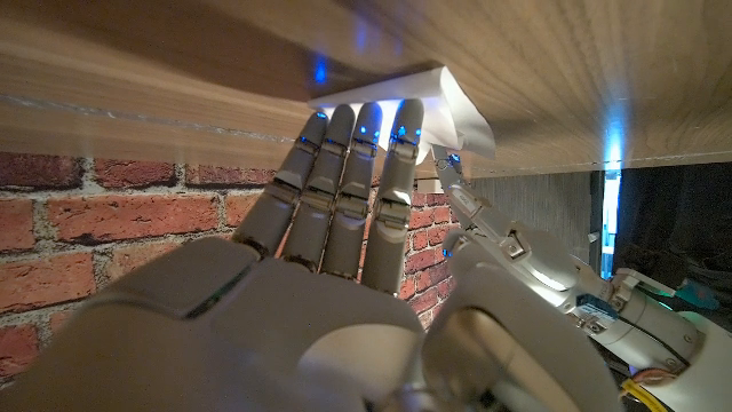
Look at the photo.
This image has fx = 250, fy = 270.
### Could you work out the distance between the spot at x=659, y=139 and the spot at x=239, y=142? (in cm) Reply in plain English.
The 3D distance between the spot at x=659, y=139 and the spot at x=239, y=142 comes to 46.4 centimeters.

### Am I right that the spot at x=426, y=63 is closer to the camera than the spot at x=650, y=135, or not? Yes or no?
yes

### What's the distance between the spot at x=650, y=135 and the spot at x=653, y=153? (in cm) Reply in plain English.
From the spot at x=650, y=135 to the spot at x=653, y=153 it is 18.1 centimeters.

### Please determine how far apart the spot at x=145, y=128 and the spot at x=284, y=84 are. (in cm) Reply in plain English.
As the crow flies, the spot at x=145, y=128 to the spot at x=284, y=84 is 15.9 centimeters.

